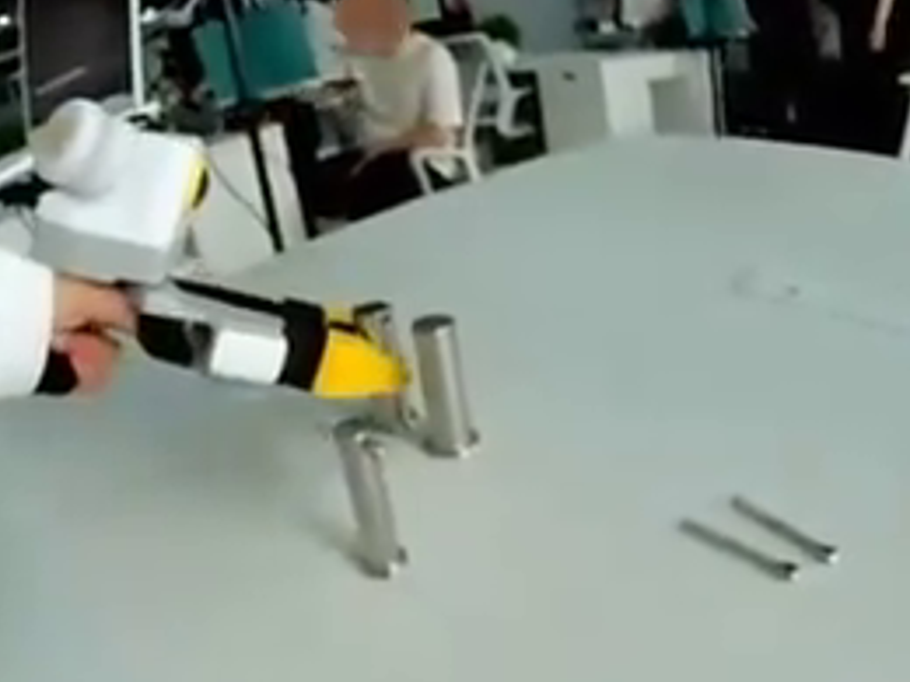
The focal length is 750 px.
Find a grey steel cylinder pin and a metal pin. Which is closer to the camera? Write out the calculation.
Grey steel cylinder pin: at (449, 428), depth ≈ 33.9 cm
Metal pin: at (379, 550), depth ≈ 27.6 cm
Compare the depths: 27.6 < 33.9
Closer: metal pin
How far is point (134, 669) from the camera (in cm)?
25.8
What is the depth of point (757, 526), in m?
0.259
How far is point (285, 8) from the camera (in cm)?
166.4
